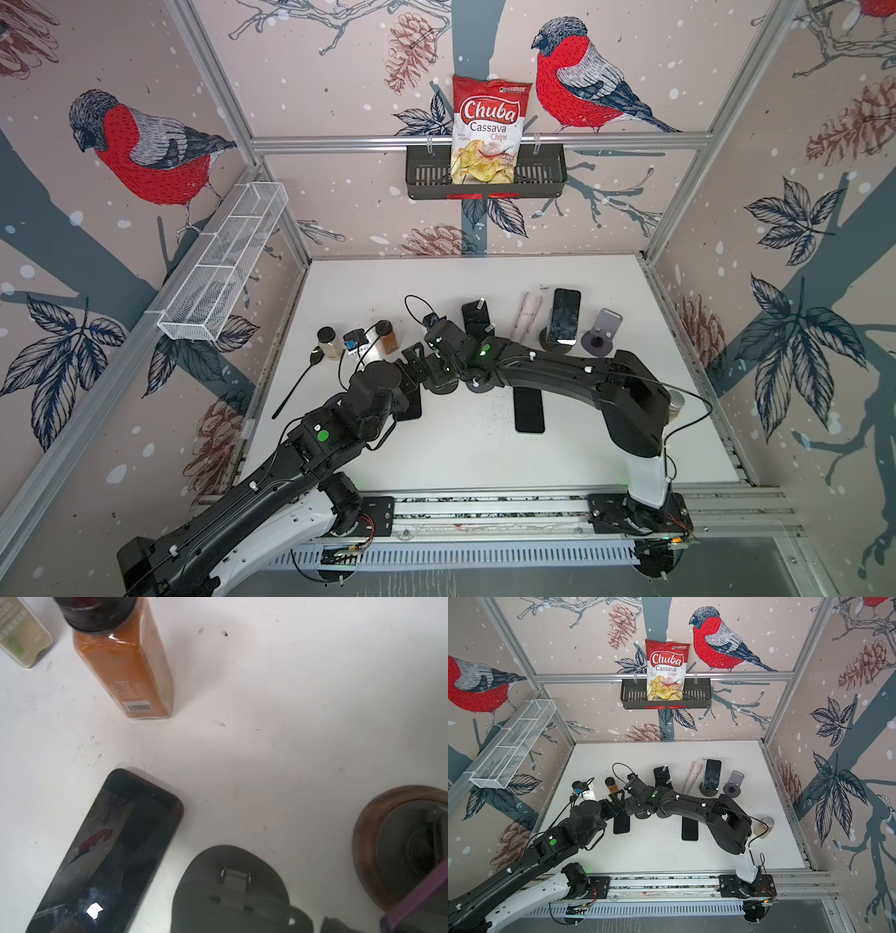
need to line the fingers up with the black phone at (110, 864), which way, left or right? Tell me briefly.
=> Should be left.
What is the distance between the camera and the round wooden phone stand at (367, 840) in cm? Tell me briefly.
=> It's 17.6 cm away.
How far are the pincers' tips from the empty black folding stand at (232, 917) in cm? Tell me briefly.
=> The empty black folding stand at (232, 917) is 1.5 cm away.
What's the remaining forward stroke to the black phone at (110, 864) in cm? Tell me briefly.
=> Roughly 8.6 cm.
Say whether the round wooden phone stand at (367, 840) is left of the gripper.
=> nope
